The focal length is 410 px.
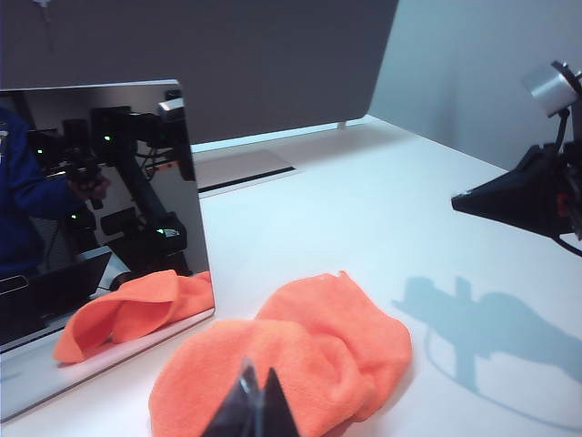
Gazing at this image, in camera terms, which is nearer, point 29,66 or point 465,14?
point 29,66

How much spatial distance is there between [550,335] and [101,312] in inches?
19.45

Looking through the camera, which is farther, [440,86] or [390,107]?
[390,107]

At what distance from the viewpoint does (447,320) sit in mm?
488

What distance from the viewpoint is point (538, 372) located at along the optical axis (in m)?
0.440

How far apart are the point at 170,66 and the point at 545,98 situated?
536mm

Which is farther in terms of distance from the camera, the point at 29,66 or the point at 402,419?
the point at 29,66

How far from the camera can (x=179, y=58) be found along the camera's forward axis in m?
0.655

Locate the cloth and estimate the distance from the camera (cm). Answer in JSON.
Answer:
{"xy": [309, 356], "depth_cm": 33.7}

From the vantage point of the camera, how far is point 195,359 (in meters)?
0.316

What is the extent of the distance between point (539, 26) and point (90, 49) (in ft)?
3.393

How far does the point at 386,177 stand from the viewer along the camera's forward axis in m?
0.840

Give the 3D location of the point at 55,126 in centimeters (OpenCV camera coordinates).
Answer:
(-17.3, -6.6, 29.5)

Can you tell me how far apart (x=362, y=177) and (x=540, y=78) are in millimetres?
512

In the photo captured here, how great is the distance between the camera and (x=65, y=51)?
0.535m

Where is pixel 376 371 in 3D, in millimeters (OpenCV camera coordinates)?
(71, 140, 379)

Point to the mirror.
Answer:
[92, 219]

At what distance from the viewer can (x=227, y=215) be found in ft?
1.982

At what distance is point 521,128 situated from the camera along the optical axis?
113.0 cm
